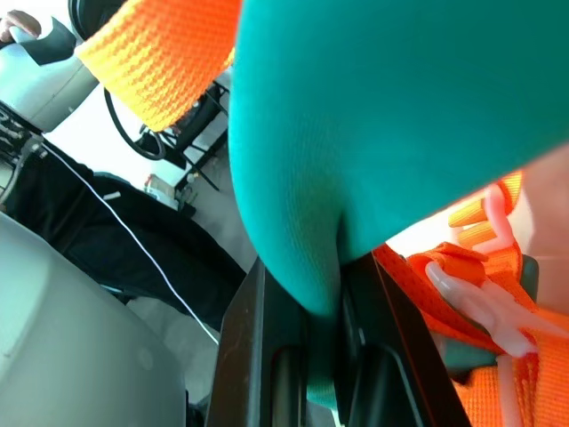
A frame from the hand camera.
- How far does the surface at (x=278, y=268) lie from the point of view of this shot? Round it.
- 0.06 meters
- Check if the surface at (x=105, y=263) is closer to camera than the surface at (x=241, y=325). Return a boolean.
- false
- How far is the surface at (x=352, y=324) from me, looking through this camera? Round it.
- 0.06 meters
- How far from the camera would you say the surface at (x=471, y=336) is? Round it.
- 0.11 meters
- Identify the one closer to the camera: the surface at (x=60, y=319) or the surface at (x=529, y=19).
- the surface at (x=529, y=19)
- Now find how far the surface at (x=105, y=263) is from the surface at (x=278, y=268). Round it.
- 0.85 meters
